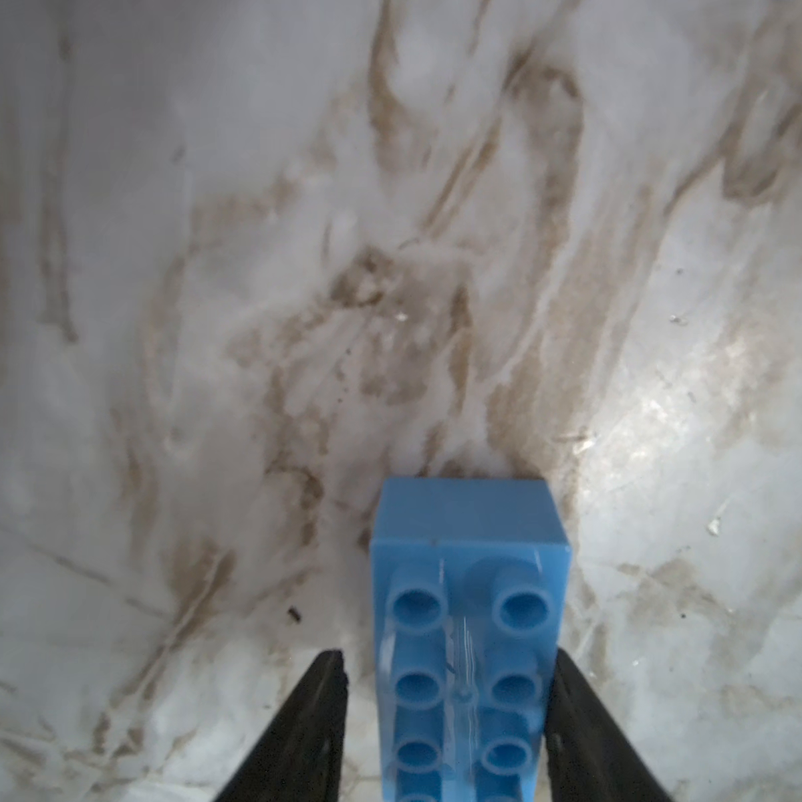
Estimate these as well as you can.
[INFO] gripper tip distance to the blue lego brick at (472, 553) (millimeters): 39
